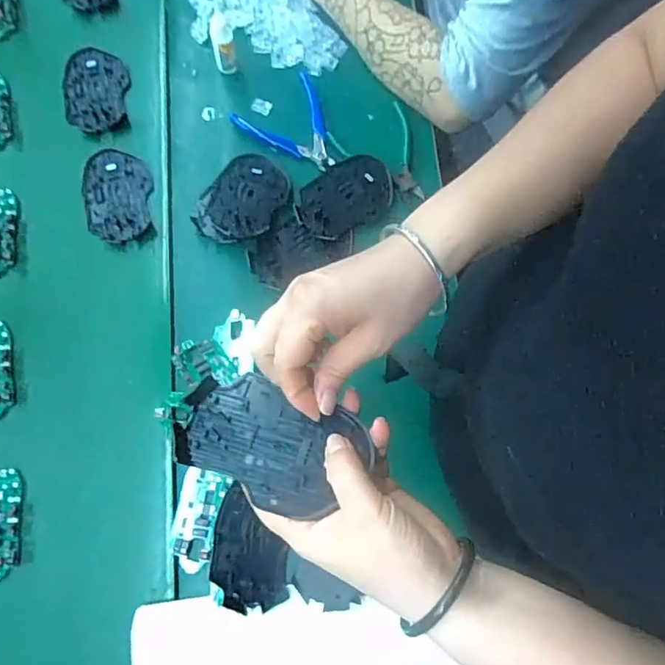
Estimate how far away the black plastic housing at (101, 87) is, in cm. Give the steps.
Edge pixels: (93, 48), (93, 137)
Real size ≈ 10.3 cm
Size in the image = 137 − 48 = 89 px
Focal length ≈ 530 px
Distance = focal length × real size ÷ size in the image = 530 × 10.3 ÷ 89 = 61.3 cm
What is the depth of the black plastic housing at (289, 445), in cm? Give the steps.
Edge pixels: (190, 395), (371, 472)
Real size ≈ 11.9 cm
Size in the image = √((371 − 190)² + (472 − 395)²) = 197 px
Distance = focal length × real size ÷ size in the image = 530 × 11.9 ÷ 197 = 32.0 cm
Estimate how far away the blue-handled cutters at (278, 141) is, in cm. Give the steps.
Edge pixels: (230, 115), (332, 162)
Real size ≈ 12.5 cm
Size in the image = √((332 − 230)² + (162 − 115)²) = 112 px
Distance = focal length × real size ÷ size in the image = 530 × 12.5 ÷ 112 = 59.2 cm
